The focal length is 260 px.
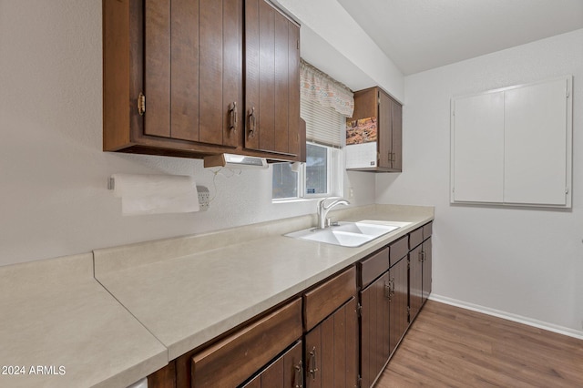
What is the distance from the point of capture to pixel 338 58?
1.85 metres

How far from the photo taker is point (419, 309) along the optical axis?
94.3 inches

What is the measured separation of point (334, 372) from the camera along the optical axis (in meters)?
1.13

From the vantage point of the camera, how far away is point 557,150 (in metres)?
2.09

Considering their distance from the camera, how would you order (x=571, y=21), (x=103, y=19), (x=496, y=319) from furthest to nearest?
1. (x=496, y=319)
2. (x=571, y=21)
3. (x=103, y=19)

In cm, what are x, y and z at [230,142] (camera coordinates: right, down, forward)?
(-25, -21, 106)

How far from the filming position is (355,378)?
4.30ft

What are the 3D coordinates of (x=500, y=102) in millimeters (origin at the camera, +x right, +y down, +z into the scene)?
(1891, -828, 2336)

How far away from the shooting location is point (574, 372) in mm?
1680

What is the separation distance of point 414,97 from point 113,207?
9.71 feet

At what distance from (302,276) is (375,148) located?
1.75 metres

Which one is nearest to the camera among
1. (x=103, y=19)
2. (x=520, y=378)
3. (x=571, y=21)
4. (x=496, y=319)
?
(x=103, y=19)

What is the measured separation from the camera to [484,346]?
195cm

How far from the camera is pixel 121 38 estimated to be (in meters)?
0.83

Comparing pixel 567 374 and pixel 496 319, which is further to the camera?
pixel 496 319

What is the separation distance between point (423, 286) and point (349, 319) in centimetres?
158

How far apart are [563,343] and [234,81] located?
298cm

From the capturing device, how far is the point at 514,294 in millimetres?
2332

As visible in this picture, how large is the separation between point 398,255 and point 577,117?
1.85 meters

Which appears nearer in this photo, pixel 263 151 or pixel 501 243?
pixel 263 151

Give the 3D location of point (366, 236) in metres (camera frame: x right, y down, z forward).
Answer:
(0.55, 0.31, 1.90)

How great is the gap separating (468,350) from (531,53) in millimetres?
2513

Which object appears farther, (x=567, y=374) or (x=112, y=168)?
(x=567, y=374)
